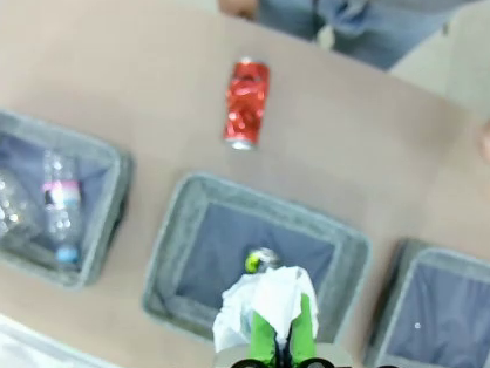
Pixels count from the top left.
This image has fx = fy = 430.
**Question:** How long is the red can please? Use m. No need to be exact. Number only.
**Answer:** 0.13

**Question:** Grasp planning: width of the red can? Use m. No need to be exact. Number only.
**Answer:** 0.06

